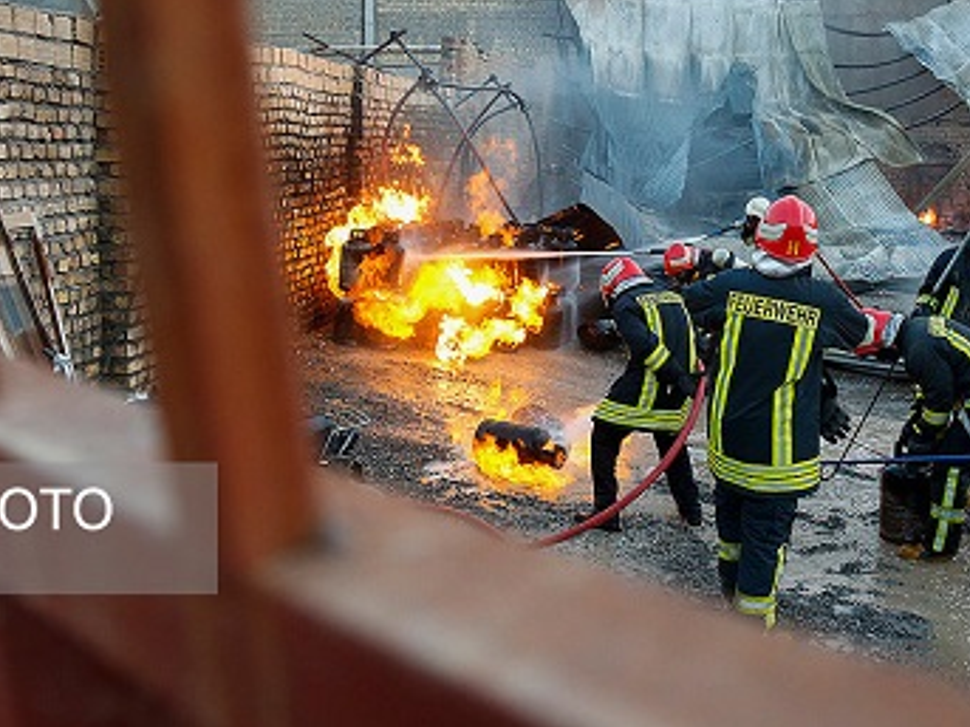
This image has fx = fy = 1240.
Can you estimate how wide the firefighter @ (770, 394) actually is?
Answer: 0.5 m
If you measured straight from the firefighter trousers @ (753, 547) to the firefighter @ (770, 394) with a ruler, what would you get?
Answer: 0.6 m
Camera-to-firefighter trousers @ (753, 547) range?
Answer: 4.9 m
